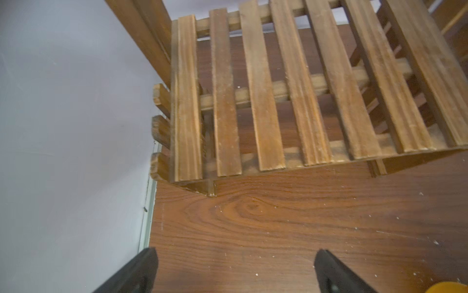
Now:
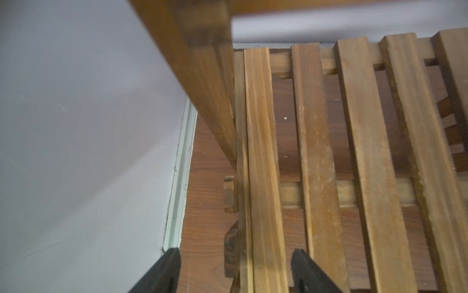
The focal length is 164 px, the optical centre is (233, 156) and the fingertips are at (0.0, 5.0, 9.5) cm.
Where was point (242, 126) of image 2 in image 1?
[175, 63]
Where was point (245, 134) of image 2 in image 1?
[177, 67]
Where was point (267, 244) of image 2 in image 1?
[188, 128]
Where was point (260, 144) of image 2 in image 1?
[186, 71]
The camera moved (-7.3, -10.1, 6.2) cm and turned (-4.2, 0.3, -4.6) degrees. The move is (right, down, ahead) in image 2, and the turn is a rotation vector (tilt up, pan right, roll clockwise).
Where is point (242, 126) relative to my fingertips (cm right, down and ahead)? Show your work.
Match in image 1: (175, 63)
Lens distortion: small, but non-square pixels can throw off triangulation
Estimated depth ≈ 12.3 cm
Right of the camera ≈ 0.7 cm
Down from the camera ≈ -2.1 cm
Offset = (right, down, depth) - fingertips = (0.7, -2.1, 12.3) - (0.0, 5.0, 9.5) = (0.7, -7.1, 2.8) cm
Between the fingers? no
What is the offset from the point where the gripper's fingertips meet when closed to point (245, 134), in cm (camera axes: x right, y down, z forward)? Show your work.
Match in image 1: (177, 67)
Lens distortion: small, but non-square pixels can throw off triangulation
Estimated depth ≈ 12.2 cm
Right of the camera = (x - centre x) × depth / focal length = (245 - 233) × 12.2 / 164 = 0.9 cm
Down from the camera = (y - centre y) × depth / focal length = (134 - 156) × 12.2 / 164 = -1.6 cm
Offset = (right, down, depth) - fingertips = (0.9, -1.6, 12.2) - (0.0, 5.0, 9.5) = (0.9, -6.6, 2.7) cm
Between the fingers? no
